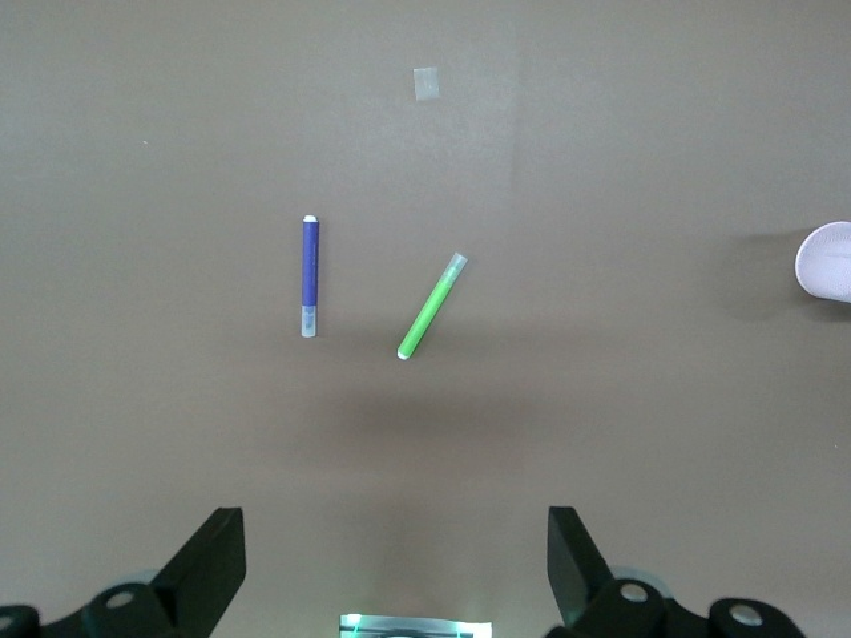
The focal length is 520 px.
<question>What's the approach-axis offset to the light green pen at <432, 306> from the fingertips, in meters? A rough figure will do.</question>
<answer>0.40 m</answer>
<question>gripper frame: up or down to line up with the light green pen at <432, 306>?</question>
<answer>up</answer>
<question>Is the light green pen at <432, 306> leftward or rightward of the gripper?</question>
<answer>right</answer>
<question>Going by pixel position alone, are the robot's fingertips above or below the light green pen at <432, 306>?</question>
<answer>below</answer>
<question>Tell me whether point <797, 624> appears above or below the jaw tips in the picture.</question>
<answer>below</answer>
